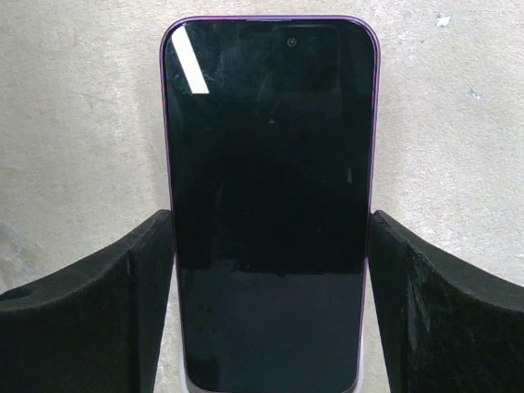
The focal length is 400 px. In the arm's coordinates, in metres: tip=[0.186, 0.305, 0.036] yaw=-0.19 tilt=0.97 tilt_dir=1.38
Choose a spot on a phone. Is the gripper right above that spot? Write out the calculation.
Phone: at (270, 78)
Where the gripper would land: (272, 218)
Offset right in the image ≈ -0.001 m
Offset up in the image ≈ 0.046 m
Image right, in the arm's axes = (cos(yaw), sin(yaw)) = (cos(-0.19), sin(-0.19)) = (0.982, -0.189)
Image up, in the arm's axes = (-sin(yaw), cos(yaw)) = (0.189, 0.982)
Move = offset right × image right + offset up × image up = -0.001 × (0.982, -0.189) + 0.046 × (0.189, 0.982) = (0.008, 0.045) m
Target = tip + move = (0.186, 0.305) + (0.008, 0.045) = (0.194, 0.350) m
Distance to move = √(0.008² + 0.045²) = 0.046 m
Lined up (within 0.02 m)? 0.046 ≥ 0.02, so no
